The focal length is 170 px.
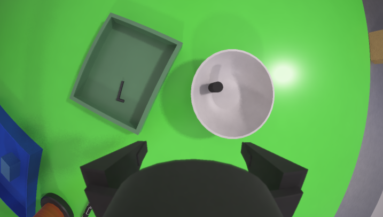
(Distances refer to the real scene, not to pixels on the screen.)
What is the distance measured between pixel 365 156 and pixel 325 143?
221.2 centimetres

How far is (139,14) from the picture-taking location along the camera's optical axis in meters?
0.25

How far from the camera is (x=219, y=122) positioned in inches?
10.51

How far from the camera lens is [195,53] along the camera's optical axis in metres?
0.27

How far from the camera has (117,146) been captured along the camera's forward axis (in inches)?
10.59

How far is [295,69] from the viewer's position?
29.5 centimetres

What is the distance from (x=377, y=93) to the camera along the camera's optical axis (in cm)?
124.8

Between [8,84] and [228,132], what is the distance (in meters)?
0.49

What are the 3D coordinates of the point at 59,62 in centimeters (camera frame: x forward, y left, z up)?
(24.3, 24.6, 8.6)

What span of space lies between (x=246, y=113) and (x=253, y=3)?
8.56 inches

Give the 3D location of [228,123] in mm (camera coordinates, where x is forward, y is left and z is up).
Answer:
(270, -59, -24)

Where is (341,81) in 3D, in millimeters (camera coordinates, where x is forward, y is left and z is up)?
(315, -386, 74)

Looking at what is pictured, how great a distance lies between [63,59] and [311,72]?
1.634 ft

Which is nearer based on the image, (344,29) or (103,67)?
(103,67)

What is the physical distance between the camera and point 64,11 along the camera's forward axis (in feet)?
0.77

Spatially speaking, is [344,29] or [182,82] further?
[344,29]

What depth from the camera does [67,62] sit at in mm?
246

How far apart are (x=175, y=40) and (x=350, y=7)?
0.59 metres

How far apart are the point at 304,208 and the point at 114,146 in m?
0.49

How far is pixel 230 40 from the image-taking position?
10.84 inches
